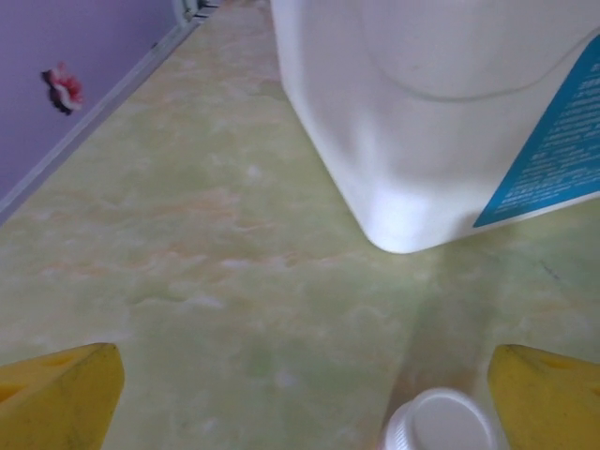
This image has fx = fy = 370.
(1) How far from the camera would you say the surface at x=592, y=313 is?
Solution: Its depth is about 17.5 cm.
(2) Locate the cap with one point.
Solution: x=441, y=424
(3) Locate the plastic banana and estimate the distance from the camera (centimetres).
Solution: I can't spot any plastic banana.
